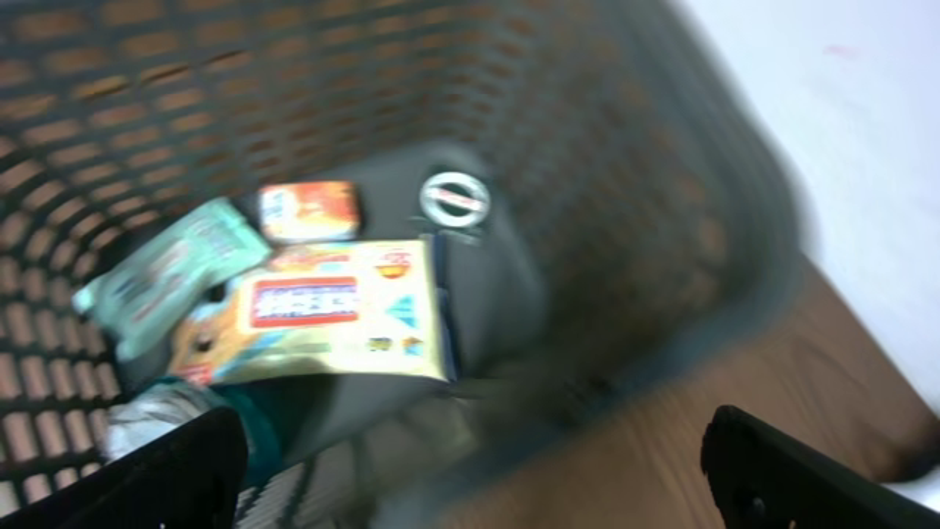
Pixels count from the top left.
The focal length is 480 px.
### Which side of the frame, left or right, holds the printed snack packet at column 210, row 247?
left

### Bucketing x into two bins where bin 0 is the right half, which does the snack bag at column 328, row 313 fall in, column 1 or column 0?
column 1

